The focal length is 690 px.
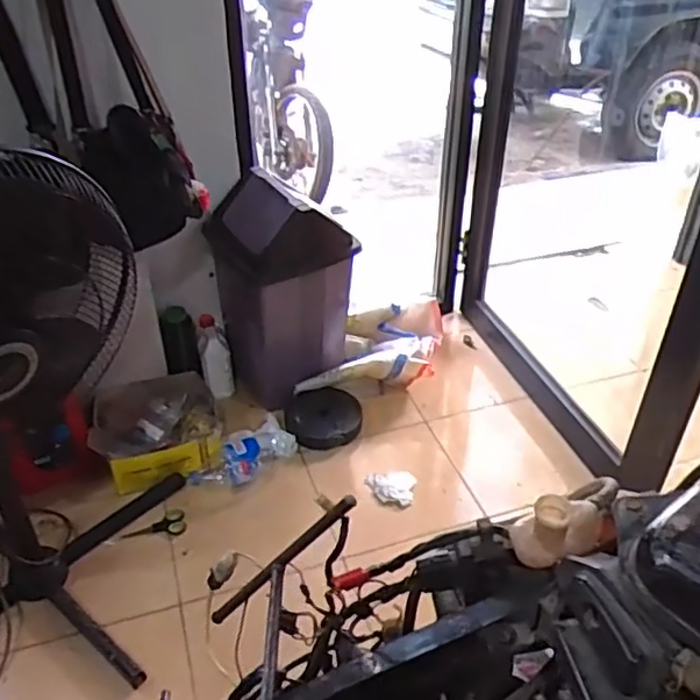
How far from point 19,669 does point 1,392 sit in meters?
0.704

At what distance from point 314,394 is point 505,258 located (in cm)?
110.5

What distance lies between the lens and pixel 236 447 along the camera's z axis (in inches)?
57.32

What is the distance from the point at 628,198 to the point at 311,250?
65.43 inches

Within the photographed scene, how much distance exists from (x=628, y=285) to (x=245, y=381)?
3.977 ft

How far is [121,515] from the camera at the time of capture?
140.3 cm

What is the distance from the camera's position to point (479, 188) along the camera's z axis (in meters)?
1.764

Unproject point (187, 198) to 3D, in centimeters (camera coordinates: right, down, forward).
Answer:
(-29.3, -27.5, 123.9)

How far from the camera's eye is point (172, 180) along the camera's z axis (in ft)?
3.950

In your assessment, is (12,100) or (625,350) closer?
(12,100)

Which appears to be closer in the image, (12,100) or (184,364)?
(12,100)

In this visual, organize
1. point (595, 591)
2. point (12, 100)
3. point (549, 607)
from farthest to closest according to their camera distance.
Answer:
1. point (12, 100)
2. point (549, 607)
3. point (595, 591)

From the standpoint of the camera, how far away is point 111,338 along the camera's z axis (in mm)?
981

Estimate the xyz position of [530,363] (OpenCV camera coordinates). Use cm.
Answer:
(46.0, 3.4, 174.2)

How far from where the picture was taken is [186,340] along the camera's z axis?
1.639m

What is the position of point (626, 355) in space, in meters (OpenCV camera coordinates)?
(0.755, 0.014, 1.872)

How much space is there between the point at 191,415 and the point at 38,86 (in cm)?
72.9

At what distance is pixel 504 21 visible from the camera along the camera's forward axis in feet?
5.045

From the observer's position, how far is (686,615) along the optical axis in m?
0.431

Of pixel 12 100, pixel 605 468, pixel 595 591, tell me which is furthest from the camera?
pixel 605 468

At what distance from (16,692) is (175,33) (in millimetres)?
1326

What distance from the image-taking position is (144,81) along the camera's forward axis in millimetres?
1212

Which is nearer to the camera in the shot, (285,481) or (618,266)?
(285,481)
